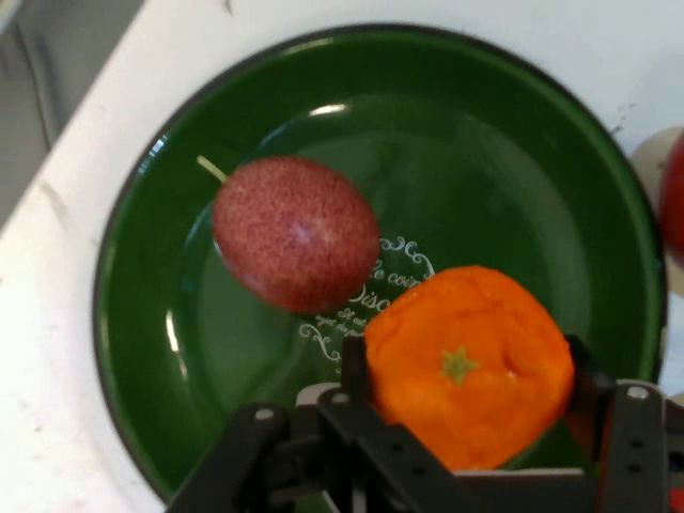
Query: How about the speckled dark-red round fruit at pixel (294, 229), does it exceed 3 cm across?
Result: Yes.
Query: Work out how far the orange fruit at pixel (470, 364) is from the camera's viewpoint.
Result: Approx. 156 mm.
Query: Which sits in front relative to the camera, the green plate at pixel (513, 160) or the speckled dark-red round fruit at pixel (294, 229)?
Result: The speckled dark-red round fruit.
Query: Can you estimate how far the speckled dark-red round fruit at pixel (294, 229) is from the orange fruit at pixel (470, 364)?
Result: Approx. 93 mm.
